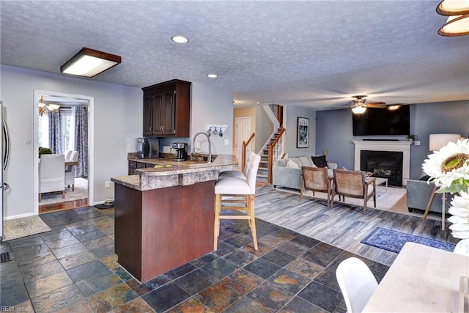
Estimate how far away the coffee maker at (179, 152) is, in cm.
460.5
